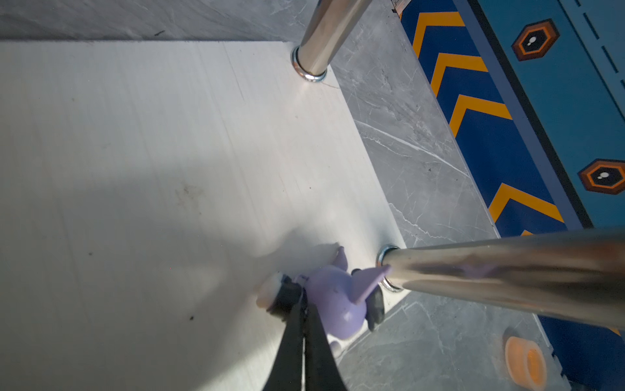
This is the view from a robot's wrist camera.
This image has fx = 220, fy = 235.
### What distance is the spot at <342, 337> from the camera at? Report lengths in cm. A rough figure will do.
10cm

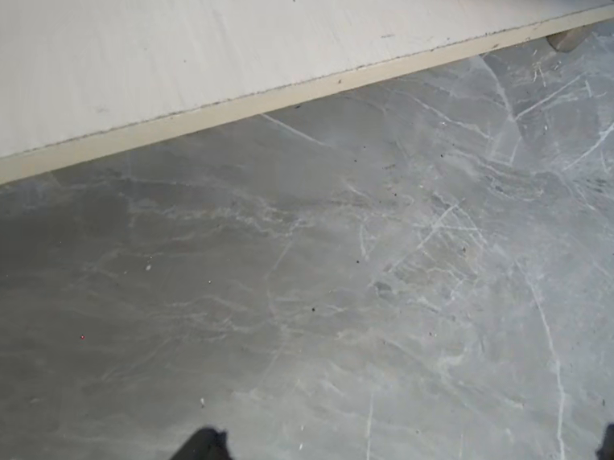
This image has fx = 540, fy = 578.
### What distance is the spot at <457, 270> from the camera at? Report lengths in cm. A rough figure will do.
26cm

